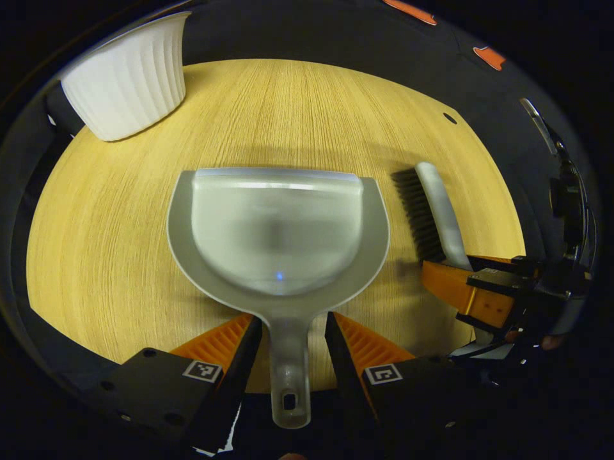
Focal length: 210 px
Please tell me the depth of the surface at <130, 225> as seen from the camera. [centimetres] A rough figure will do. 15cm.
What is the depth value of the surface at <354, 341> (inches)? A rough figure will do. 4in.
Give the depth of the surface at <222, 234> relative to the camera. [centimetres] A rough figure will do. 15cm.
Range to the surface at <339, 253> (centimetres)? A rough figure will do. 16cm.
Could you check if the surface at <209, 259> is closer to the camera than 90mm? No.
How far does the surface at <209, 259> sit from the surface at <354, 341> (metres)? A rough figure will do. 0.12m.
